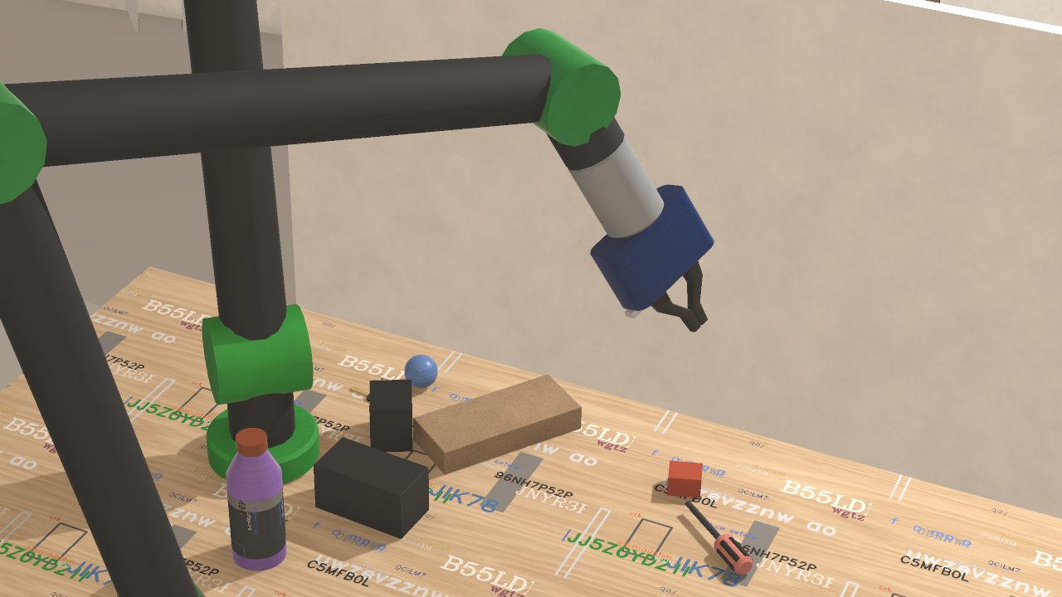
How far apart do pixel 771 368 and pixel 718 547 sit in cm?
60.8

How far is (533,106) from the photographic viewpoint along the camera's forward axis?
1.700m

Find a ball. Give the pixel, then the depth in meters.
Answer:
[421,371], 2.224 meters

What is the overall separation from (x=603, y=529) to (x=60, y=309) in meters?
0.775

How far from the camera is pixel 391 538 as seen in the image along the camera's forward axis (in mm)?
2025

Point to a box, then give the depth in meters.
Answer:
(372,487), 2.008 meters

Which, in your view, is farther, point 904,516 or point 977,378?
point 977,378

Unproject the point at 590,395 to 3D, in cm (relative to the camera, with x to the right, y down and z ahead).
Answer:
(6.7, 10.9, 224.3)

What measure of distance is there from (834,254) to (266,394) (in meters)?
0.771

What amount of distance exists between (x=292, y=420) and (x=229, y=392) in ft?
0.326

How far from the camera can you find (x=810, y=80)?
234.5 centimetres

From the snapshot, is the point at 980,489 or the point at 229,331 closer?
the point at 229,331

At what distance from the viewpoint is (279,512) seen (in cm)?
195.8

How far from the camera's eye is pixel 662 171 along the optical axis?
98.23 inches

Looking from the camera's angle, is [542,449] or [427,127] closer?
[427,127]

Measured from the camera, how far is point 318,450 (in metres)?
2.127

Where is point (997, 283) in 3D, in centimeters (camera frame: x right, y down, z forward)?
(55.5, -1.8, 237.2)

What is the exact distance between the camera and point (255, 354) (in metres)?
2.022

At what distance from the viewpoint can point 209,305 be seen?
2383 mm
